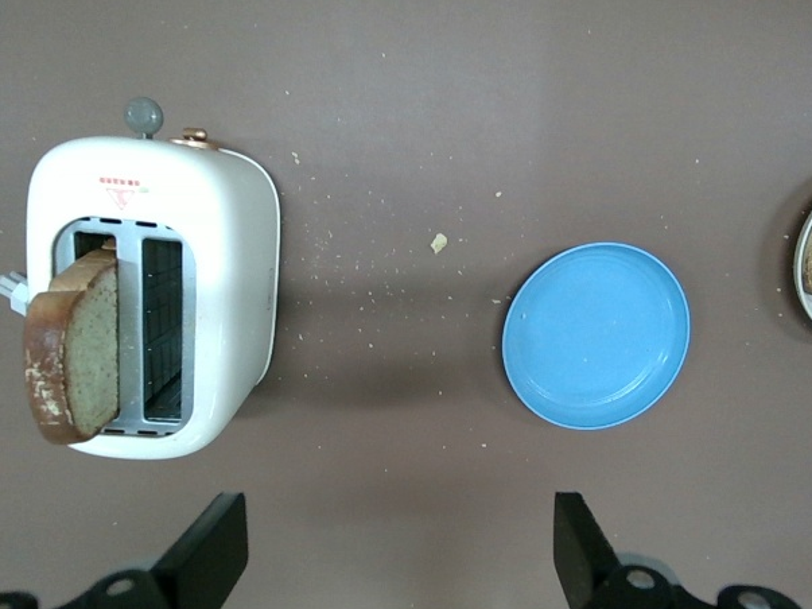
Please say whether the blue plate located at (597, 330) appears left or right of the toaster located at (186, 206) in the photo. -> right
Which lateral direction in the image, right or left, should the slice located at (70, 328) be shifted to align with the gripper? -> right
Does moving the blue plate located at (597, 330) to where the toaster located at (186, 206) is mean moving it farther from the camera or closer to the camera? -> closer
